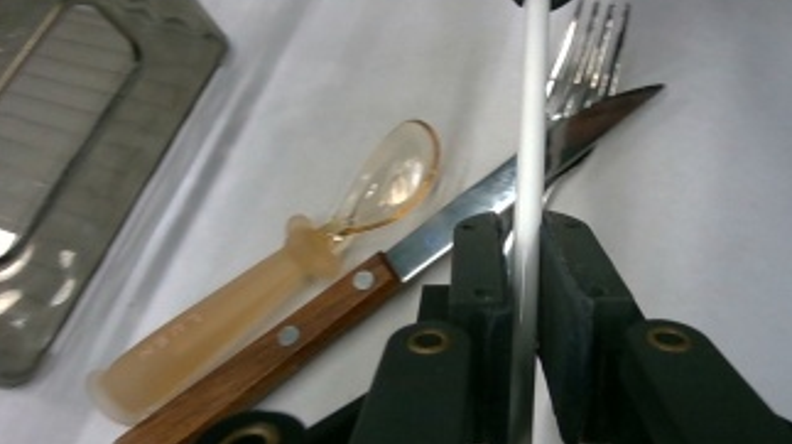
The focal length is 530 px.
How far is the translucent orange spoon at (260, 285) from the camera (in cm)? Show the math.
Physical size ≈ 13.1 cm
Edges: (106, 411), (437, 143)
Size in pixels = √((437 − 106)² + (411 − 143)²) = 426 px
Depth = focal length × physical size / size in pixels = 530 × 13.1 / 426 = 16.3 cm
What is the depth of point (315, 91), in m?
0.207
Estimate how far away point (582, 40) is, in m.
0.198
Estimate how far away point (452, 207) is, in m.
0.174
